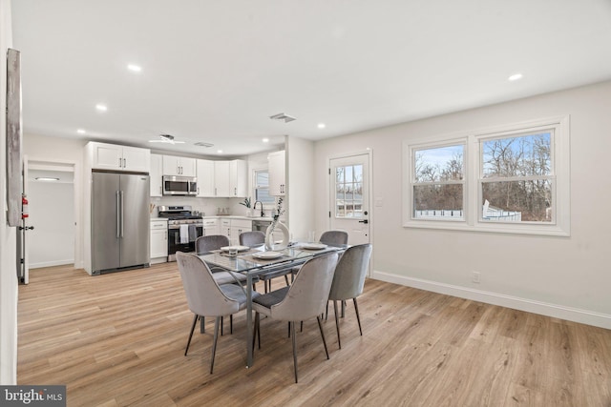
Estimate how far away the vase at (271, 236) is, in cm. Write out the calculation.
Edge pixels: (277, 221), (277, 250)
Real size ~ 30.9 cm
Size in pixels = 250 - 221 = 29 px
Focal length ~ 290 px
Depth = focal length * real size / size in pixels = 290 * 30.9 / 29 = 309.0 cm
